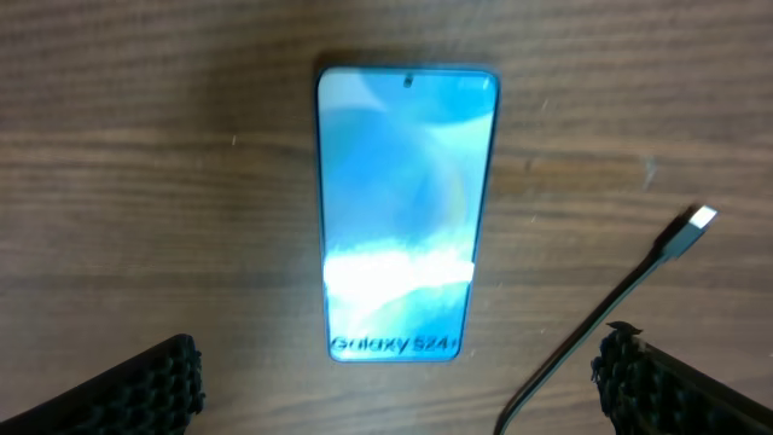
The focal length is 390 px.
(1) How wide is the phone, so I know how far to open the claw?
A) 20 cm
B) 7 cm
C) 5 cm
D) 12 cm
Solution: B) 7 cm
